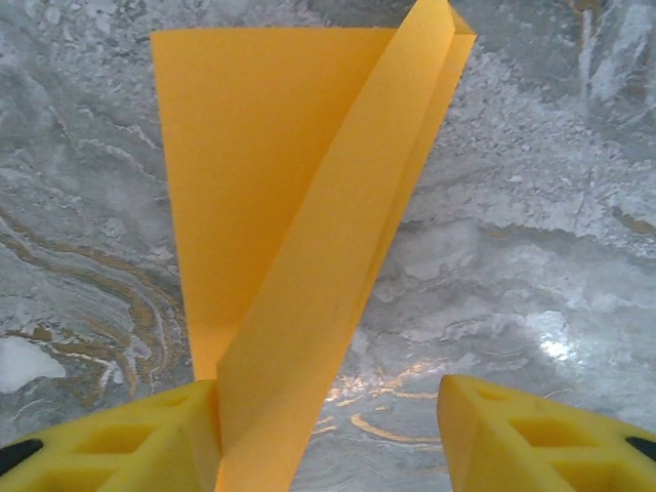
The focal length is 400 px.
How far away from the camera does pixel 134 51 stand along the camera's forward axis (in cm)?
10.8

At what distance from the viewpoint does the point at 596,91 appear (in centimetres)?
11.4

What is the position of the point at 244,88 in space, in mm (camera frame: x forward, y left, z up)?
(105, 22, 41)

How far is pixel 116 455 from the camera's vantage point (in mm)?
60

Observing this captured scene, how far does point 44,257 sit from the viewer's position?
118 millimetres

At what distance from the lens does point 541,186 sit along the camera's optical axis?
11.9cm

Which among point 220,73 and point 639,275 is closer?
point 220,73

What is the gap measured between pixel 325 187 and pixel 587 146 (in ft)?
0.261

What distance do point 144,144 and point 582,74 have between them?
0.414 ft

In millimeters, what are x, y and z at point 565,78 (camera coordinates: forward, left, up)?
(113, -67, 48)

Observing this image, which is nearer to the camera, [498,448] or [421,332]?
[498,448]

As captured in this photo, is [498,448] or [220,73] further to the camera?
[220,73]

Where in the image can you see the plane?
(298,205)

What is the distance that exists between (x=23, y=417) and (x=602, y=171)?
0.642ft

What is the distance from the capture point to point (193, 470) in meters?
0.077

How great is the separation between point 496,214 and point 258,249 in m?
0.071

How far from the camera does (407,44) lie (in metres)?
0.102

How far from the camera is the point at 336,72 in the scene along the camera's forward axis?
0.104 m
